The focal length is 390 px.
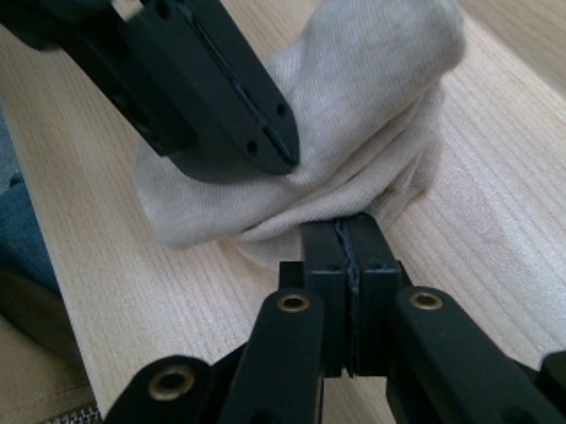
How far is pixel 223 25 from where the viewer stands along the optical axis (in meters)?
0.071

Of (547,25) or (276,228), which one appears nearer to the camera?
(276,228)

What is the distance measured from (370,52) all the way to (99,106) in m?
0.120

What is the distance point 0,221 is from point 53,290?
69 millimetres

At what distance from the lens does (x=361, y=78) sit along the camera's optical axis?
0.073m

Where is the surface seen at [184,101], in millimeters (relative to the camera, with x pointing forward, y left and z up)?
(68, 17, 19)

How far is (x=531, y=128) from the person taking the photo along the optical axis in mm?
115

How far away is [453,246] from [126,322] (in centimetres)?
10.0

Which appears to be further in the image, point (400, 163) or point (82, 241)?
point (82, 241)

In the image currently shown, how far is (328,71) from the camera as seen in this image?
7.7cm

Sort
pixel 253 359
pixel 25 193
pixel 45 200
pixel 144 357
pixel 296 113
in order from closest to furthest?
pixel 253 359, pixel 296 113, pixel 144 357, pixel 45 200, pixel 25 193

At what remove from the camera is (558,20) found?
0.126 meters

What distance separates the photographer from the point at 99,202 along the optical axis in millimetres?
137

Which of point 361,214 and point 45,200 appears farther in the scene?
point 45,200

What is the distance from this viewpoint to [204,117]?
0.069 meters

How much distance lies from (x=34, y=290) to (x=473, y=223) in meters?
0.220

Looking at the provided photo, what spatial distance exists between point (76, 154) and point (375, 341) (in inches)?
5.16

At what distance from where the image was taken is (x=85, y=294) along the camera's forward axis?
126mm

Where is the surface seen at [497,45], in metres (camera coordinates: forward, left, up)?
(0.127, -0.074, 0.057)

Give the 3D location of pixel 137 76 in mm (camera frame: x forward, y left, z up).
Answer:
(65, 24, 22)

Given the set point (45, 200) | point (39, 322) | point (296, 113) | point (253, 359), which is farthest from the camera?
point (39, 322)

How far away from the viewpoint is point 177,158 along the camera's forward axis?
0.257ft
